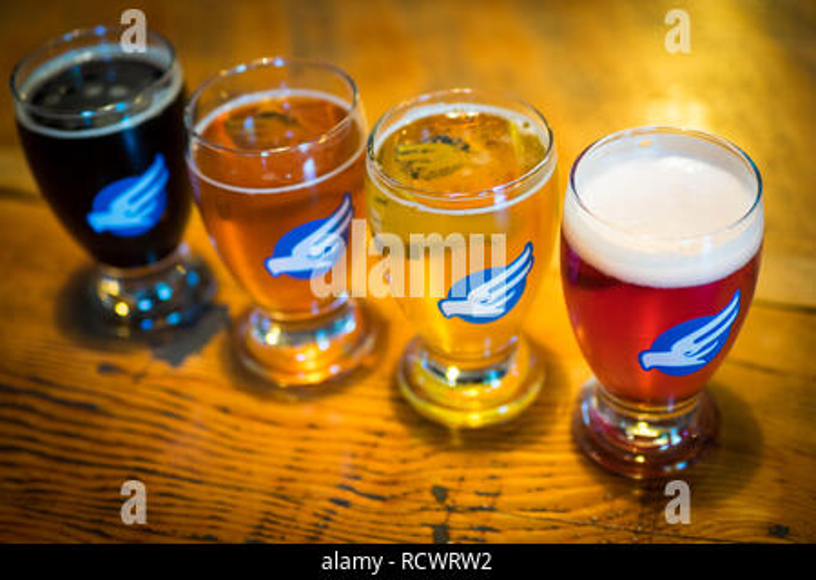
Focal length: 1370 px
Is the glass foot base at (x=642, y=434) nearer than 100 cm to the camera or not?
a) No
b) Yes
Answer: b) Yes
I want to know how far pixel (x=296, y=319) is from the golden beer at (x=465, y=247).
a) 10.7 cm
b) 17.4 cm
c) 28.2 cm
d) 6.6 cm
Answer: a) 10.7 cm
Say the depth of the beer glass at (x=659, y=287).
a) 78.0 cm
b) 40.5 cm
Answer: b) 40.5 cm
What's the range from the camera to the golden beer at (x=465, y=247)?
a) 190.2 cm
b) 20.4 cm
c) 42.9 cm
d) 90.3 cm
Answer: c) 42.9 cm
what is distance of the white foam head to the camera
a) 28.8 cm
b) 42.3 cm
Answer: b) 42.3 cm
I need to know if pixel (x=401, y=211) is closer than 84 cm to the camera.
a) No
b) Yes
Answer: b) Yes
